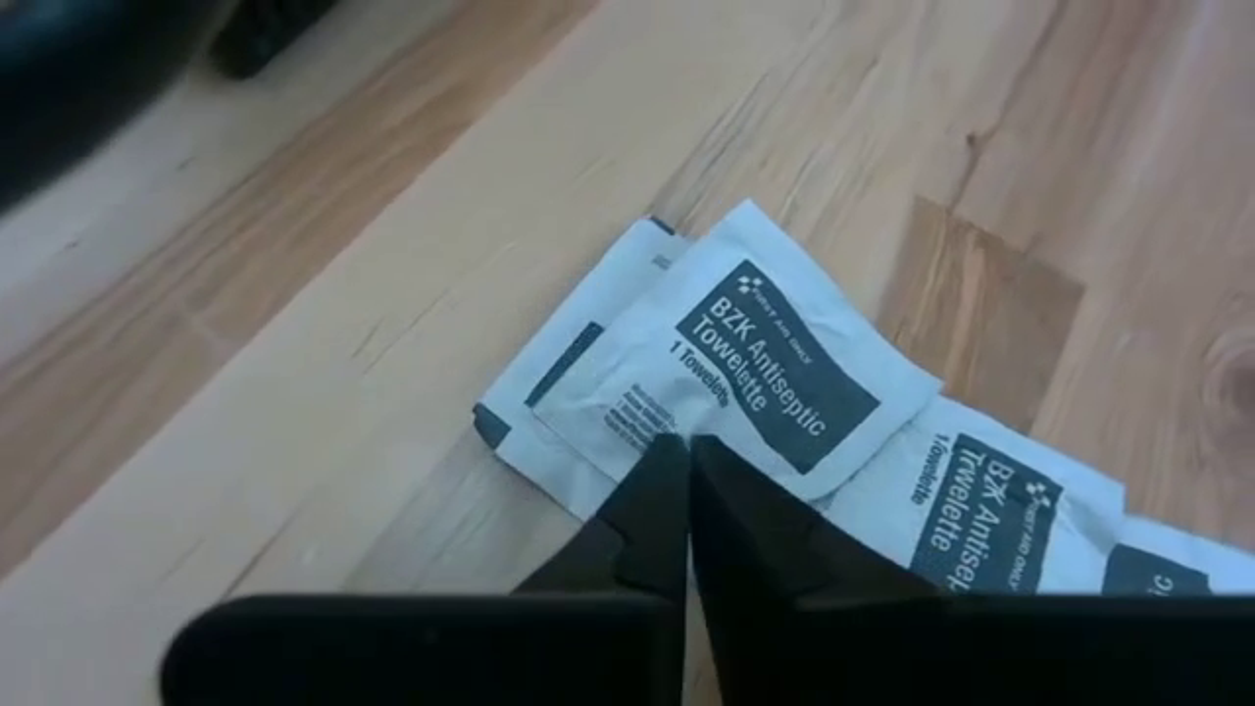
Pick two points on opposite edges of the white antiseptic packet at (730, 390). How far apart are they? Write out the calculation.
Actual span ≈ 5.0 cm
Opposite edges: (637, 300), (832, 489)
Apparent span = sqrt((832 - 637)^2 + (489 - 300)^2) = 272 px
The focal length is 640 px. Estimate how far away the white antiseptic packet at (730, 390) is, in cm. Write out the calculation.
Depth = focal length * actual span / apparent span = 640 * 5.0 / 272 = 11.8 cm
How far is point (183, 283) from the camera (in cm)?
12.2
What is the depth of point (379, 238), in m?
0.13
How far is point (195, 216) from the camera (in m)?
0.13
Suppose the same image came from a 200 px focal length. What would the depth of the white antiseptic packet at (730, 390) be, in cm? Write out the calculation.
Depth = focal length * actual span / apparent span = 200 * 5.0 / 272 = 3.7 cm
